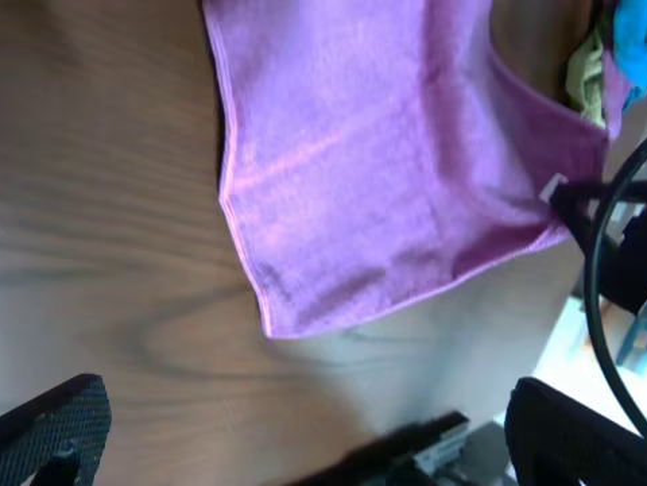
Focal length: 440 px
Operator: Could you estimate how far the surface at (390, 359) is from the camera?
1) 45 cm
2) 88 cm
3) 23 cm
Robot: 1
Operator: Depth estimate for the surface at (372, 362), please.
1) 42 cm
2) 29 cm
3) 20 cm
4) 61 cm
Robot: 1
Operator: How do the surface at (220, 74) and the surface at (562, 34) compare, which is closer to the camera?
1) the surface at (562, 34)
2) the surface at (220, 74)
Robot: 2
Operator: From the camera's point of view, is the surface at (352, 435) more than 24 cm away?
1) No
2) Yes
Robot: 2
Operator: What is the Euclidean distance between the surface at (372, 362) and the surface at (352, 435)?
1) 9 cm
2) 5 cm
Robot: 1
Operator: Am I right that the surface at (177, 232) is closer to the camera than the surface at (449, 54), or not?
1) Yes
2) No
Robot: 1
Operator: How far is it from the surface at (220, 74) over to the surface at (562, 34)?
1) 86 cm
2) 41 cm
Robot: 2
